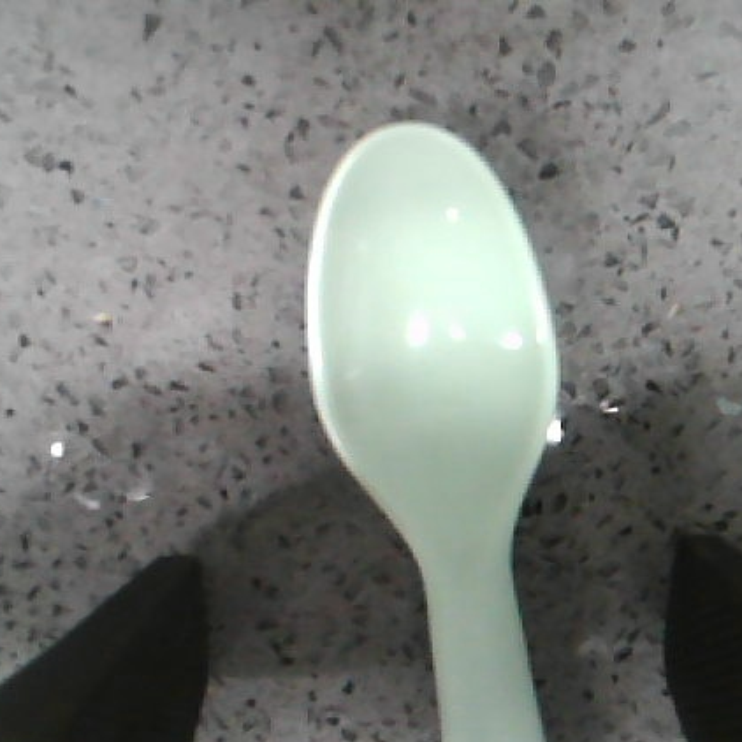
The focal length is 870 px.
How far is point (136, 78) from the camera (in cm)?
12.0
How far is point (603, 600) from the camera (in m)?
0.13
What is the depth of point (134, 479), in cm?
12.7
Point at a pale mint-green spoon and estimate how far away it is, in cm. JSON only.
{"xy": [429, 333], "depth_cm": 11.5}
